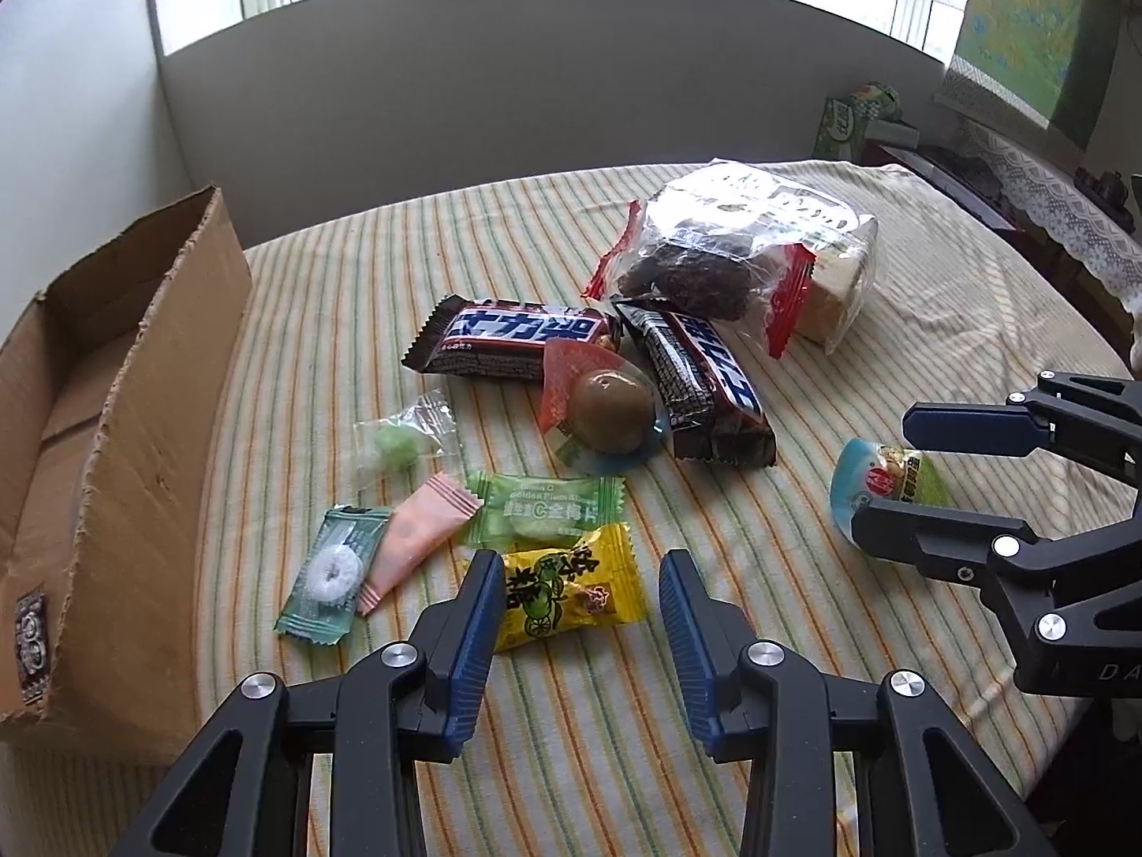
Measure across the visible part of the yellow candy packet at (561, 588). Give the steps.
Physical span ≈ 2.1 cm
Opposite edges: (553, 549), (571, 629)
Span in the image = √((571 − 553)² + (629 − 549)²) = 82 px
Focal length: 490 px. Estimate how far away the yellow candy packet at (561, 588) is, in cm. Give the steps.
Depth = focal length × physical span / span in the image = 490 × 2.1 / 82 = 12.5 cm
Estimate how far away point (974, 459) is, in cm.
15.8
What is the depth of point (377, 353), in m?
0.185
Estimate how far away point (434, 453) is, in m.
0.154
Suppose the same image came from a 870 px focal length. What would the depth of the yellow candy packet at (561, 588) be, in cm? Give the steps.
Depth = focal length × physical span / span in the image = 870 × 2.1 / 82 = 22.3 cm
